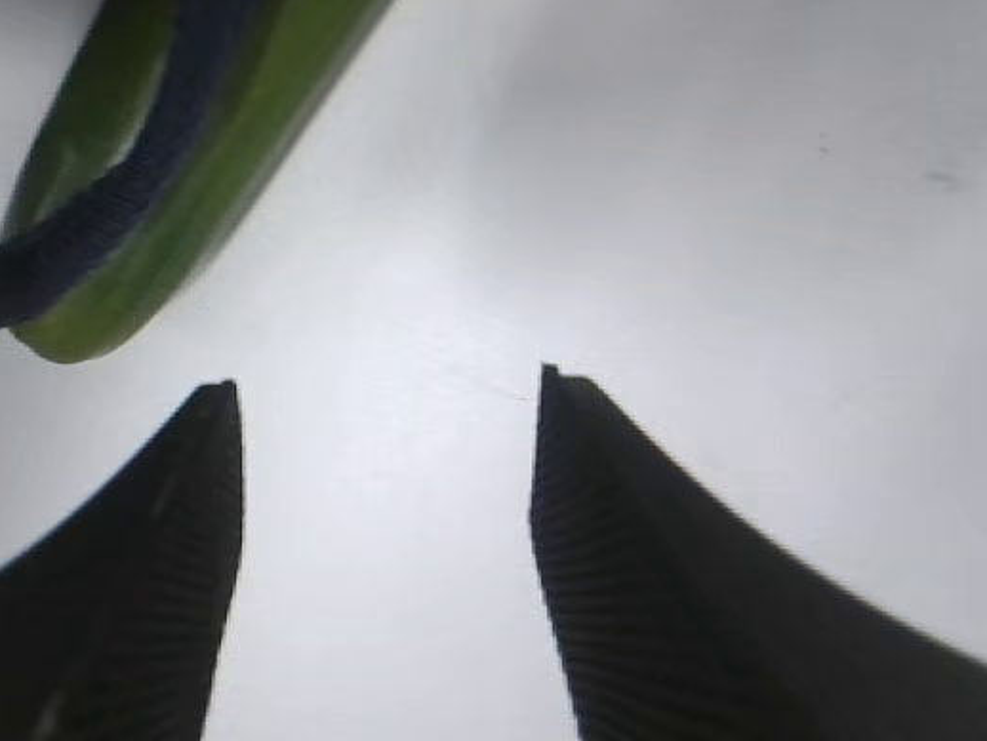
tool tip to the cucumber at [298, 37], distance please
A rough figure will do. Approx. 0.09 m
